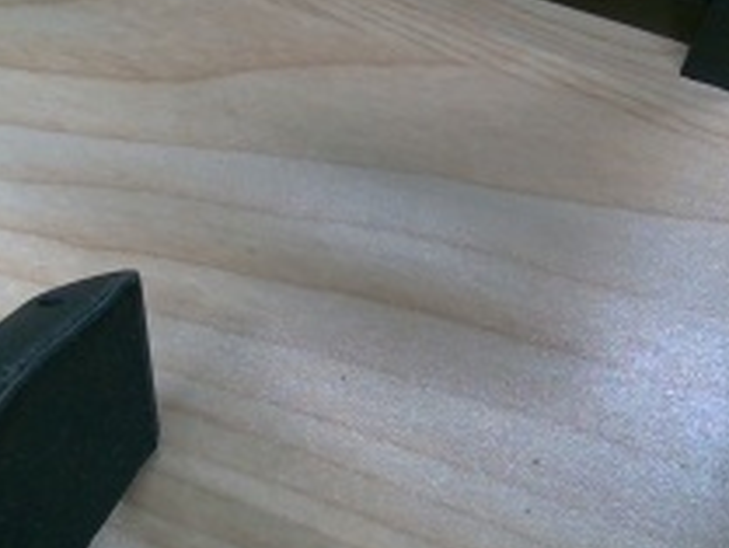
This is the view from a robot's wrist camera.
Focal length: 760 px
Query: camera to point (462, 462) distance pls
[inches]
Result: Approx. 3.5 in
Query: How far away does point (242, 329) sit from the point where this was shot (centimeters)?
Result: Approx. 9.7 cm
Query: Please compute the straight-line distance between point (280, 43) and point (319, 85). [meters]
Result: Approx. 0.010 m
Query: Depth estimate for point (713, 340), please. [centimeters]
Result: Approx. 9.2 cm
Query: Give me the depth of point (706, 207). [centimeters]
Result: Approx. 10.0 cm
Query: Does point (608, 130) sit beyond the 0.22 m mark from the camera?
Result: No
